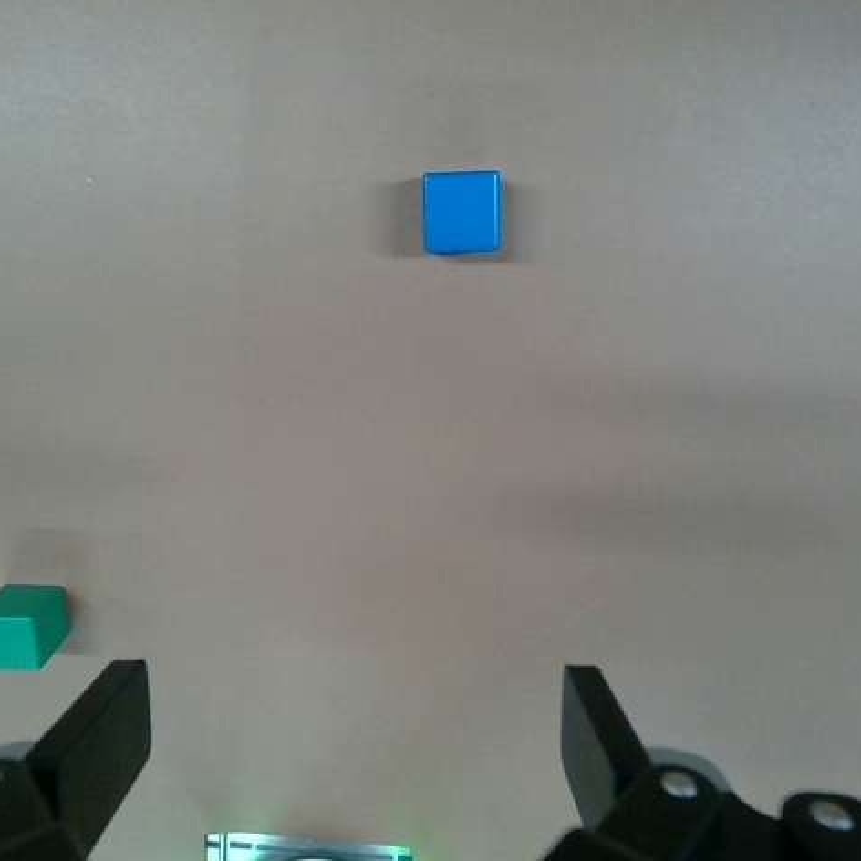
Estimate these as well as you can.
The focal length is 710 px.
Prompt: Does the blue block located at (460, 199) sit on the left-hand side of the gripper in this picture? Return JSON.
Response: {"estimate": false}

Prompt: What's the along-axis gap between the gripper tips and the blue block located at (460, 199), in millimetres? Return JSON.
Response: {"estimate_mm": 306}

